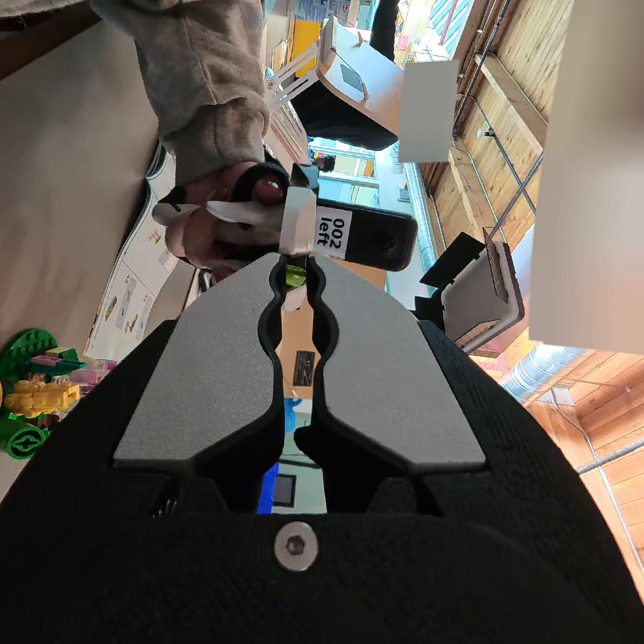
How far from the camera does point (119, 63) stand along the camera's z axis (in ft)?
0.964

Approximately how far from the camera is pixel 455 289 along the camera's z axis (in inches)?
42.23

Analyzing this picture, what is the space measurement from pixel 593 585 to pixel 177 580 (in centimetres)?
5.3

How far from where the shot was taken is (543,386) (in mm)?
2783

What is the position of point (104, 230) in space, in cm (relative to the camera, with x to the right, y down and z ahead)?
(-19.6, -8.5, 32.3)

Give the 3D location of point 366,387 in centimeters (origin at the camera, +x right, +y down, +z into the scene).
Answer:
(0.9, 1.2, 8.0)

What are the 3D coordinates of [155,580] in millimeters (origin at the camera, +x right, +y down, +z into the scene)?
(-21, 31, 49)

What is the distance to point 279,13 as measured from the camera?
92.2 centimetres

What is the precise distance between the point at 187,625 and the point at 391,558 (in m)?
0.025

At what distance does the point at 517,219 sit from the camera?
431.1 centimetres

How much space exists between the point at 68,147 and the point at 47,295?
0.108m

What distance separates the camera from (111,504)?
6.0 cm

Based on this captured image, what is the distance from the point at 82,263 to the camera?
11.70 inches

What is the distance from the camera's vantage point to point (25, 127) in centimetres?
20.6

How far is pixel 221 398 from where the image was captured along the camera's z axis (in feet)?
0.249

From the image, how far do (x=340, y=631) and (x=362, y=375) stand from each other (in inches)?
1.70
